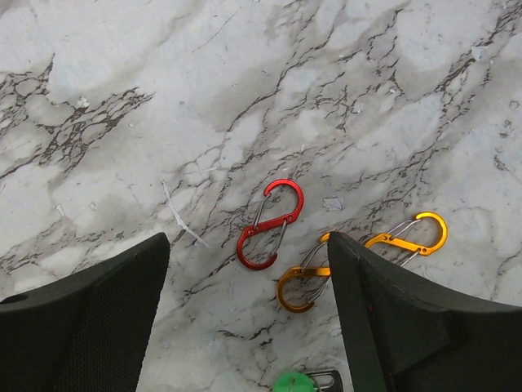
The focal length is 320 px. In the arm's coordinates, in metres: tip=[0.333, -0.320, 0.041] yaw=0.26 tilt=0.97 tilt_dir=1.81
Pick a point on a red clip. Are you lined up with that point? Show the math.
Red clip: at (258, 228)
Spot straight below the gripper: (248, 239)
Offset right in the picture: about 0.006 m
Offset up in the picture: about 0.006 m
Picture right, in the arm's axes = (cos(yaw), sin(yaw)) = (cos(0.26), sin(0.26)) = (0.966, 0.257)
Picture up, in the arm's axes = (-sin(yaw), cos(yaw)) = (-0.257, 0.966)
Move = offset right * picture right + offset up * picture up = 0.006 * (0.966, 0.257) + 0.006 * (-0.257, 0.966) = (0.004, 0.007) m
Target = tip + move = (0.333, -0.320) + (0.004, 0.007) = (0.337, -0.313) m
Length of the move = sqrt(0.004^2 + 0.007^2) = 0.008 m
Lined up (within 0.02 m)? 0.008 < 0.02, so yes
